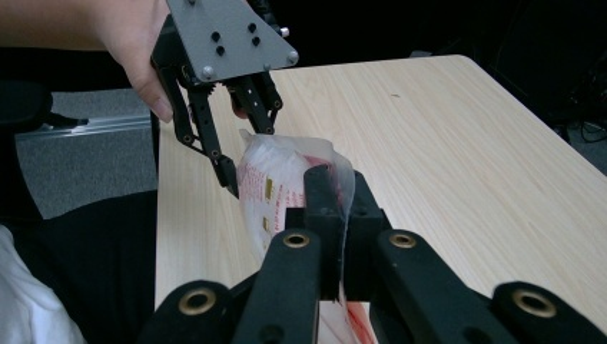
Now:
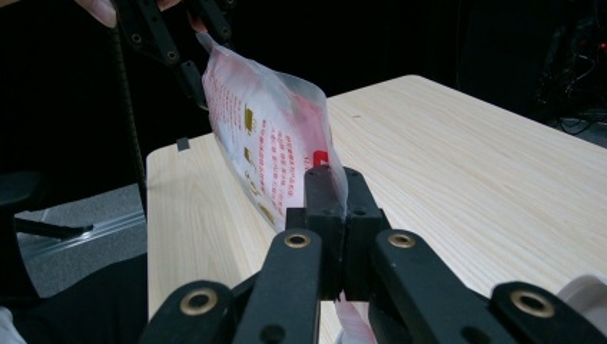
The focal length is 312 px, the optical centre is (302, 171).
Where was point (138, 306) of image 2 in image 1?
[139, 251]
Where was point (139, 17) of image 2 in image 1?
moved
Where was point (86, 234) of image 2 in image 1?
[80, 127]
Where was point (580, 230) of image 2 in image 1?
[591, 293]
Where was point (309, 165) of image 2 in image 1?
hidden
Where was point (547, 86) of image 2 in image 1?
[586, 85]
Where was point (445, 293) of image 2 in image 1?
on the gripper
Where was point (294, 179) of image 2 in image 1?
hidden
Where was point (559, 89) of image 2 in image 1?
[596, 91]
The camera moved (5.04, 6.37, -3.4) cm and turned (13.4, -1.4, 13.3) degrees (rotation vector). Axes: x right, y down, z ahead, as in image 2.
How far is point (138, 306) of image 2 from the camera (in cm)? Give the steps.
Match in image 1: (139, 251)
Lens distortion: small
Corrected for the turn = (139, 251) rotated by (-13.4, 1.4, -13.3) degrees = (165, 373)
Disparity in y = 373 - 306 = 67 px
Pixels from centre = 373 - 171 = 202 px
Depth = (focal length * move down - pixels from centre * move ahead) / disparity = (312 * 6.37 - 202 * (-3.4)) / 67 = (1987.44 - (-686.8)) / 67 = 2674.24 / 67 = 39.9 cm
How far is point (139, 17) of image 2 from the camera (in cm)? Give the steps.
Match in image 1: it moved, so can't triangulate
Estimated depth ~ 20.1 cm
